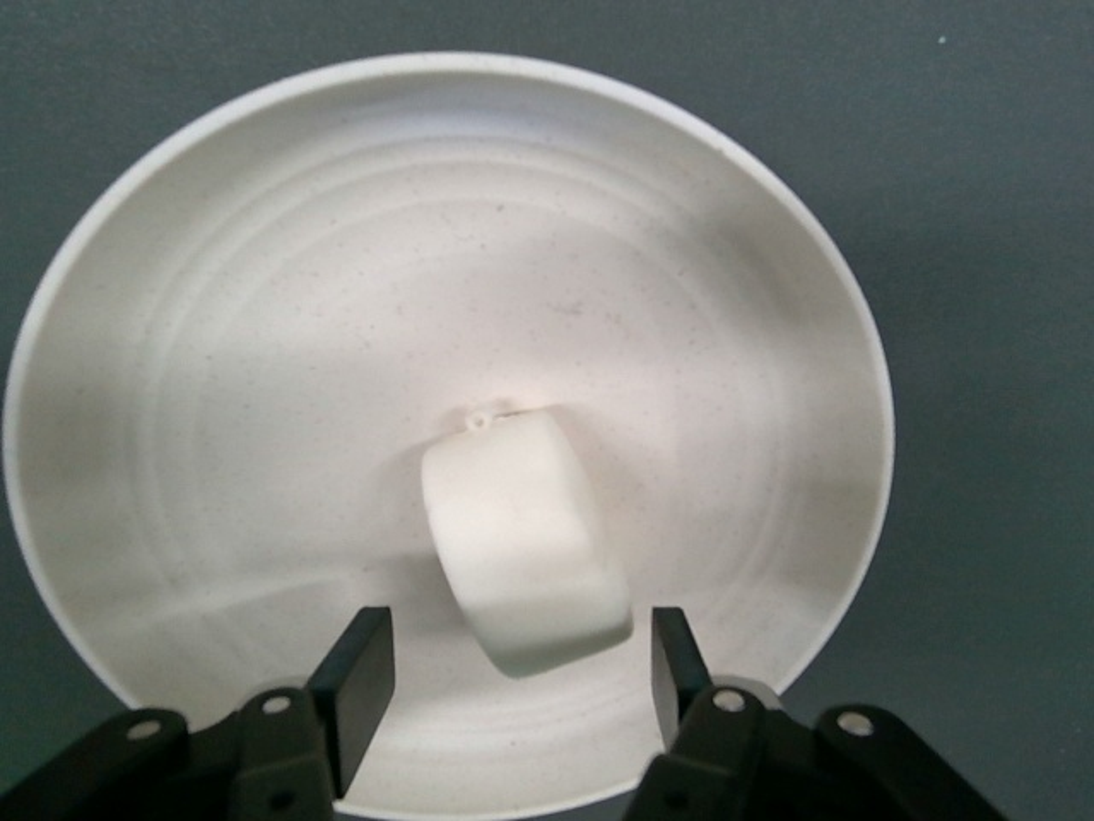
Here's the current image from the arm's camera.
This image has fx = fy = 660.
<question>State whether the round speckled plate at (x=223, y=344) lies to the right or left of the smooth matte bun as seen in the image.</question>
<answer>left</answer>
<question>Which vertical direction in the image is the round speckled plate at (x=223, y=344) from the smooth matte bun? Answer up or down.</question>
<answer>up</answer>
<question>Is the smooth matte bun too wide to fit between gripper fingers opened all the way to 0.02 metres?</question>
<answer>yes</answer>
